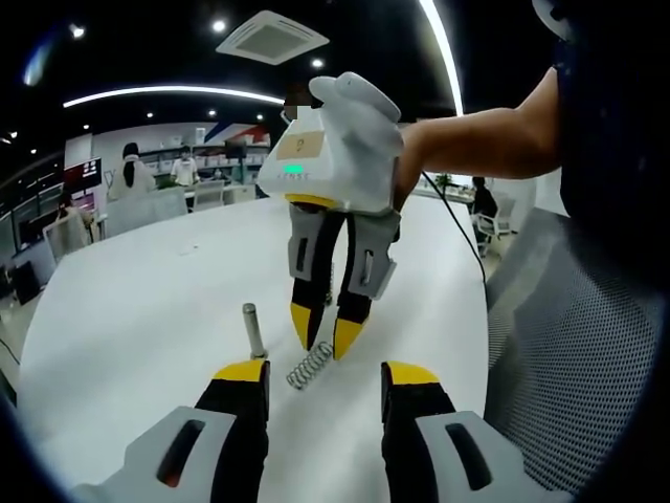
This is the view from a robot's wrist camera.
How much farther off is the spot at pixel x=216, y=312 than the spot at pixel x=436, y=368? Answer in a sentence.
The spot at pixel x=216, y=312 is farther from the camera than the spot at pixel x=436, y=368 by 7.1 centimetres.

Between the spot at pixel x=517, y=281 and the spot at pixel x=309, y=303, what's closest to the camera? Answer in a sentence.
Of the spot at pixel x=517, y=281 and the spot at pixel x=309, y=303, the one in front from the camera's view is the spot at pixel x=309, y=303.

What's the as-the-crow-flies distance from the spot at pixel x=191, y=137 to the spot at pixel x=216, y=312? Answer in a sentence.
The actual distance between the spot at pixel x=191, y=137 and the spot at pixel x=216, y=312 is close to 496.0 centimetres.

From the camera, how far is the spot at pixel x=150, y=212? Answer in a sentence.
The image puts the spot at pixel x=150, y=212 at a depth of 82.6 centimetres.

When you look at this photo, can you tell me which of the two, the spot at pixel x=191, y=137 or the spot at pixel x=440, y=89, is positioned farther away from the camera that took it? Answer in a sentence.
Of the spot at pixel x=191, y=137 and the spot at pixel x=440, y=89, the camera is farther from the spot at pixel x=191, y=137.

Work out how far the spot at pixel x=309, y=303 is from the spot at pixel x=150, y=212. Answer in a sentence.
Taking depth into account, the spot at pixel x=309, y=303 and the spot at pixel x=150, y=212 are 114.3 centimetres apart.

